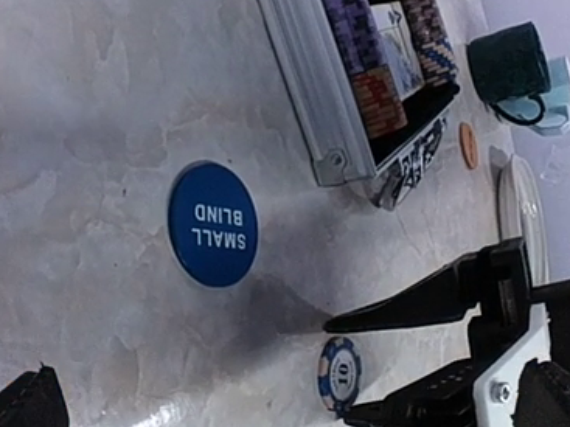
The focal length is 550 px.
(1) To shift a zoomed-in viewing window from the blue SMALL BLIND button at (212, 222) over to the loose chip at (340, 373), would the window move left or right?
Solution: Right
(2) Reading the scene right to left like a line of text, which comes first, the loose chip at (340, 373) or the blue SMALL BLIND button at (212, 222)?
Solution: The loose chip
